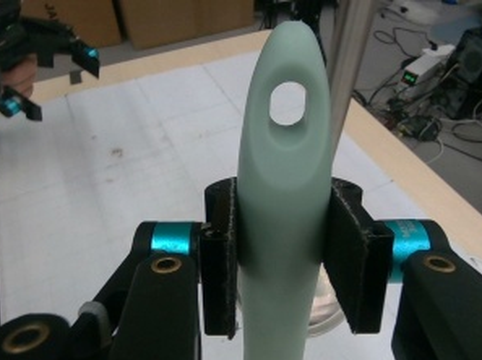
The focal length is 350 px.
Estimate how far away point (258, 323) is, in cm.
11.2
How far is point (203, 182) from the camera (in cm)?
48.5
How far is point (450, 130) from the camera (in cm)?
156.1
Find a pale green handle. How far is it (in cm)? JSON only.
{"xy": [284, 153], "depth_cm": 8.0}
